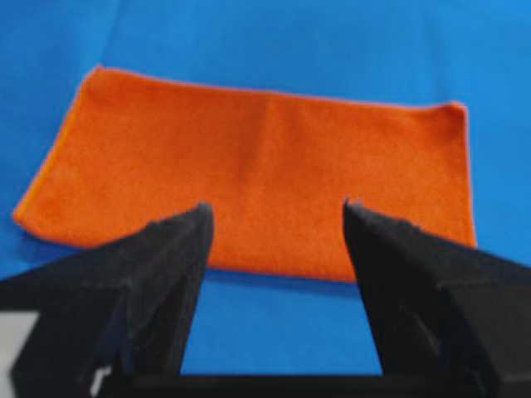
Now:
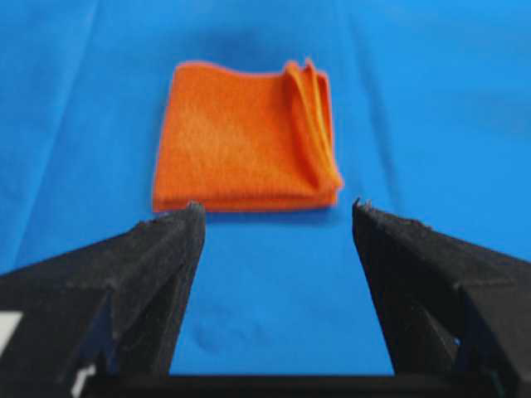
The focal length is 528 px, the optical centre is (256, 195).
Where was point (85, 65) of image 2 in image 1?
[108, 60]
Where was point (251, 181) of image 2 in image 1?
[298, 239]
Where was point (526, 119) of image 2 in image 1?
out of view
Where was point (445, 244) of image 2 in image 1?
on the gripper
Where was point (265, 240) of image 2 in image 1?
[309, 318]
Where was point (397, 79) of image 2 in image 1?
[479, 109]
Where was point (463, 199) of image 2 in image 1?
out of view
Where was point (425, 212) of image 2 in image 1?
hidden
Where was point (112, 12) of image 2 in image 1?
out of view
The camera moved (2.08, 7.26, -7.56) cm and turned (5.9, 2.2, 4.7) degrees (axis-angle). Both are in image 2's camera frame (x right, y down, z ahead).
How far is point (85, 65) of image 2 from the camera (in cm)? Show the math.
Match in image 1: (108, 60)
Lens distortion: small
Without the rotation = (108, 60) rotated by (-5.9, -2.2, -4.7) degrees = (81, 129)
Disparity in y = 129 − 65 = 64 px
Pixels from centre = 129 − 195 = -66 px
Depth = (focal length × move down − pixels from centre × move ahead) ÷ disparity = (528 × 7.26 − (-66) × (-7.56)) ÷ 64 = (3833.28 − 498.96) ÷ 64 = 3334.32 ÷ 64 = 52.1 cm
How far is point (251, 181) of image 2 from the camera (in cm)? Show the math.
Match in image 1: (298, 239)
Lens distortion: small
Without the rotation = (298, 239) rotated by (-5.9, -2.2, -4.7) degrees = (284, 291)
Disparity in y = 291 − 181 = 110 px
Pixels from centre = 291 − 195 = 96 px
Depth = (focal length × move down − pixels from centre × move ahead) ÷ disparity = (528 × 7.26 − 96 × (-7.56)) ÷ 110 = (3833.28 − (-725.76)) ÷ 110 = 4559.04 ÷ 110 = 41.4 cm
